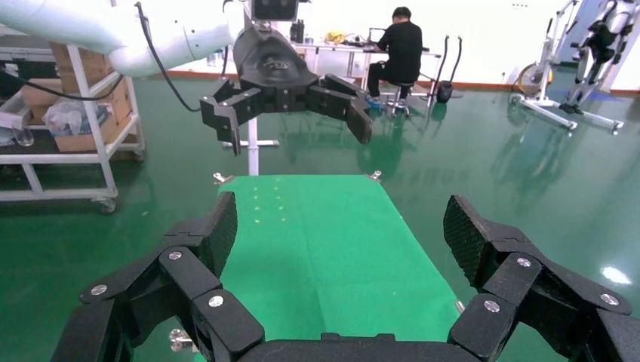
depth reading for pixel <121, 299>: 9 cm
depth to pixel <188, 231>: 11 cm
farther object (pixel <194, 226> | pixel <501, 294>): pixel <194, 226>
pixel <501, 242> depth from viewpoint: 11 cm
